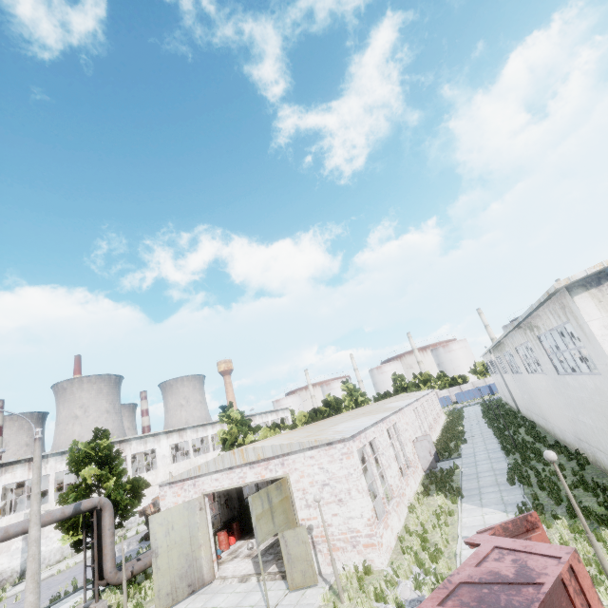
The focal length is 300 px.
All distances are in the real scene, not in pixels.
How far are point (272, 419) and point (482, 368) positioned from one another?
5415 cm

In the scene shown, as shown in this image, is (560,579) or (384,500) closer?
(560,579)

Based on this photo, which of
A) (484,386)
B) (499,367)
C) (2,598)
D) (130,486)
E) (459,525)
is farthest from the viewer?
(484,386)

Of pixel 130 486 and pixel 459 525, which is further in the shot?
pixel 130 486

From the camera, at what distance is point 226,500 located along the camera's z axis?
71.0ft

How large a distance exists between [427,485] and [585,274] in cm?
1598

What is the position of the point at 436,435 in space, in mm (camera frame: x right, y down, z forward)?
(16116, 16001, 36969)

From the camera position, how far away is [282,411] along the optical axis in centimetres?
7131

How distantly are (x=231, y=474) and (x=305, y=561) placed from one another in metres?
5.60

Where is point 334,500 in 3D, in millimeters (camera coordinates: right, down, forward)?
(1375, 8737, 13539)

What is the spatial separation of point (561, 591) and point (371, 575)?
9.96 m

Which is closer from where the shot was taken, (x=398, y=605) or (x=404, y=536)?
(x=398, y=605)

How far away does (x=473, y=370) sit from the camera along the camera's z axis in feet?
261

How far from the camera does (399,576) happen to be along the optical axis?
35.3ft

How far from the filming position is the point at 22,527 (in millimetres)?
14000

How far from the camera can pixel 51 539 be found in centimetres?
2902

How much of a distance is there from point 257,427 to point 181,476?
15777 millimetres

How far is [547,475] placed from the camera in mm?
16609

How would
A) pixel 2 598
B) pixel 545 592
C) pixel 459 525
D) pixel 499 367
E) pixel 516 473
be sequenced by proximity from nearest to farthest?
pixel 545 592 < pixel 459 525 < pixel 516 473 < pixel 2 598 < pixel 499 367

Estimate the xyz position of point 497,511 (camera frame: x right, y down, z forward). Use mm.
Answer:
(8968, 9629, 14102)

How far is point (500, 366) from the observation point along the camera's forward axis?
120ft

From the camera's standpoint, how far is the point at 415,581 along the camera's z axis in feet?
33.4

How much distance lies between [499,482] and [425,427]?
50.3 feet
